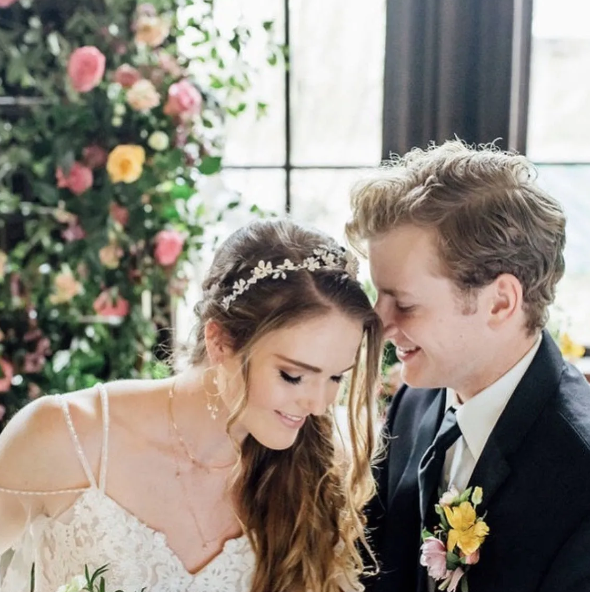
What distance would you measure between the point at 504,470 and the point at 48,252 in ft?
4.64

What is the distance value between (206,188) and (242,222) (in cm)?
17

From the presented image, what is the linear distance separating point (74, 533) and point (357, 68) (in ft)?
5.28

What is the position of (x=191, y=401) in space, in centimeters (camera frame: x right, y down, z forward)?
(-20, 20, 158)

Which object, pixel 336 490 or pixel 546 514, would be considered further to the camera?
pixel 336 490

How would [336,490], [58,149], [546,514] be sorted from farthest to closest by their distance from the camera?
1. [58,149]
2. [336,490]
3. [546,514]

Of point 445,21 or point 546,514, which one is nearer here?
point 546,514

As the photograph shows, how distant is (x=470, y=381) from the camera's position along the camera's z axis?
1509mm

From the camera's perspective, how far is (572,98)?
255 centimetres

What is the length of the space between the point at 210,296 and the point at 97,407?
0.32 m

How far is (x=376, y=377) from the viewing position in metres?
1.52

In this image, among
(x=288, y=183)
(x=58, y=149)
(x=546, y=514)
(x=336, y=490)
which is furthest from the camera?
(x=288, y=183)

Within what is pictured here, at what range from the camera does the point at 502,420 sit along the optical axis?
1.43 meters

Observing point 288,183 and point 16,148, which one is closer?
point 16,148

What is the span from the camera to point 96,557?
150 cm

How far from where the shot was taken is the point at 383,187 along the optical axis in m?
1.51

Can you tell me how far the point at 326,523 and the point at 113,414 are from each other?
0.47m

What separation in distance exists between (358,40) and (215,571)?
1.62 m

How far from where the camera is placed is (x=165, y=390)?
1.60m

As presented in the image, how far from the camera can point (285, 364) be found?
1.37 meters

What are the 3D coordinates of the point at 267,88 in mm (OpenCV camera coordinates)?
(-85, -632, 2534)

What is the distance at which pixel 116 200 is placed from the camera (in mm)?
2231

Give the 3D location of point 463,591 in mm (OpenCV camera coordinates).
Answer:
(277, 486, 1358)
